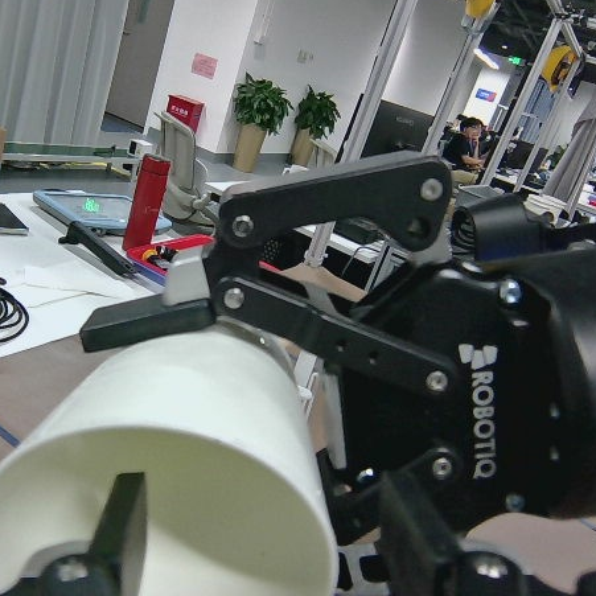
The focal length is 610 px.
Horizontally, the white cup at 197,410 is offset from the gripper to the left.
